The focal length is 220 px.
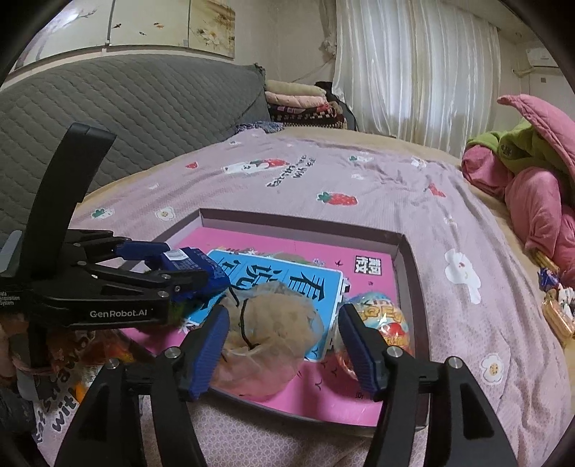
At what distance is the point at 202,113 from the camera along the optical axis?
942 millimetres

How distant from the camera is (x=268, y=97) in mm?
1536

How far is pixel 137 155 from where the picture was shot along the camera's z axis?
0.660 meters

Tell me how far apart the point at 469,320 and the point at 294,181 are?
0.420 m

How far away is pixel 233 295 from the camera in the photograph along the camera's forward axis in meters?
0.153

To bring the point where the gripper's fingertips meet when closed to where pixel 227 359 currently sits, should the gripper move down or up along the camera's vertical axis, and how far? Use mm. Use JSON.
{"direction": "down", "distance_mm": 33}

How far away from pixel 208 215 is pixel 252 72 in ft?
5.550

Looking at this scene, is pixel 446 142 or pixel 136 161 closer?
pixel 136 161

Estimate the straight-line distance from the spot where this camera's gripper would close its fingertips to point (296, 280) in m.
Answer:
0.099

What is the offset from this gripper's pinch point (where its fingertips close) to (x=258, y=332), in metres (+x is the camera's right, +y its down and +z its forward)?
(-0.018, 0.014, 0.002)

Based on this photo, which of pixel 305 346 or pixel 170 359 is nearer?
pixel 170 359

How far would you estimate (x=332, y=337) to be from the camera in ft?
0.548

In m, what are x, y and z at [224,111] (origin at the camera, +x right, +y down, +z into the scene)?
(-0.368, -0.838, 1.090)

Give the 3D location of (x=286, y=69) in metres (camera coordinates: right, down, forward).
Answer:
(0.006, -2.238, 2.027)

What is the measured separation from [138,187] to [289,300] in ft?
1.903

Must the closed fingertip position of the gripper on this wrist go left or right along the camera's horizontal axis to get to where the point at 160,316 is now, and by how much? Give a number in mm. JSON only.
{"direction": "left", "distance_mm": 74}

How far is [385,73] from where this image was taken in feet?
5.573

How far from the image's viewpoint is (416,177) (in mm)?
520

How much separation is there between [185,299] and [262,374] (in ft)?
0.371

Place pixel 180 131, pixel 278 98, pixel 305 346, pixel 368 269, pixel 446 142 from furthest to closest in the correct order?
pixel 446 142, pixel 278 98, pixel 180 131, pixel 368 269, pixel 305 346

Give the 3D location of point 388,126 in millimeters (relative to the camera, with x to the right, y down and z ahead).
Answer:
(1201, -1456, 2074)

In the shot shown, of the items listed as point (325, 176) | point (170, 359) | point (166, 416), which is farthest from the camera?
point (325, 176)

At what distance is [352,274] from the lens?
23.2 cm

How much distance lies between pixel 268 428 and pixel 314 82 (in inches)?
114.62

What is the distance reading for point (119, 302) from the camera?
0.285 feet

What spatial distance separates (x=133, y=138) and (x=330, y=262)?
86.5 centimetres

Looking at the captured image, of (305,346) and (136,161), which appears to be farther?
(136,161)
